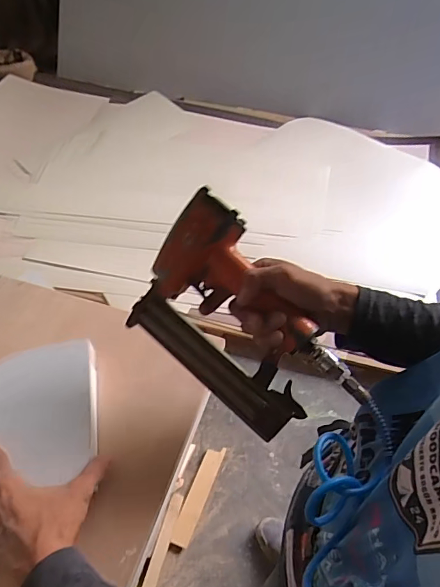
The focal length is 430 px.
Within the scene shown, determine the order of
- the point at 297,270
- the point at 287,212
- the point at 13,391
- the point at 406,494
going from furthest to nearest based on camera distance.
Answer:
the point at 287,212 → the point at 13,391 → the point at 297,270 → the point at 406,494

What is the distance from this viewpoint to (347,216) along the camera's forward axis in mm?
1860

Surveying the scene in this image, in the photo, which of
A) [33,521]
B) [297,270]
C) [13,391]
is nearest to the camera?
[33,521]

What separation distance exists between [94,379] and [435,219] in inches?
69.35

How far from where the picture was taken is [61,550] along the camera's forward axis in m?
0.35

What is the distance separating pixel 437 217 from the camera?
1.86 metres

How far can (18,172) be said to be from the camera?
2.12 m

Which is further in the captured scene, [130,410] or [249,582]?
[249,582]

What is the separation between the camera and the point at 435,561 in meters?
0.27

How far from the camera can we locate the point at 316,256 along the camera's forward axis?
1.82m

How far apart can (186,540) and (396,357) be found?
104.0 cm

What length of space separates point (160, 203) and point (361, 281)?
0.97m

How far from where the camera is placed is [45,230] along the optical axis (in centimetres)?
189.6

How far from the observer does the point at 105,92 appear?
244.9 centimetres

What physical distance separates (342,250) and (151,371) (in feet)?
4.64

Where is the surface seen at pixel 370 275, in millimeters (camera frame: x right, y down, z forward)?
(622, -73, 1780)

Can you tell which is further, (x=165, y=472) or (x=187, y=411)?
(x=187, y=411)

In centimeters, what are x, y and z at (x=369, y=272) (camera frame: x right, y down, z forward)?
(62.0, -8.7, 178.4)

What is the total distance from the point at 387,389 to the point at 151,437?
273mm

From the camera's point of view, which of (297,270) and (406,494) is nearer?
(406,494)

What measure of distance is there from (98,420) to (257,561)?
0.96m

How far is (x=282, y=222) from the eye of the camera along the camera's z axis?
1.84 m

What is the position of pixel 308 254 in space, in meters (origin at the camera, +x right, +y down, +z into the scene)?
(0.372, -0.163, 1.821)
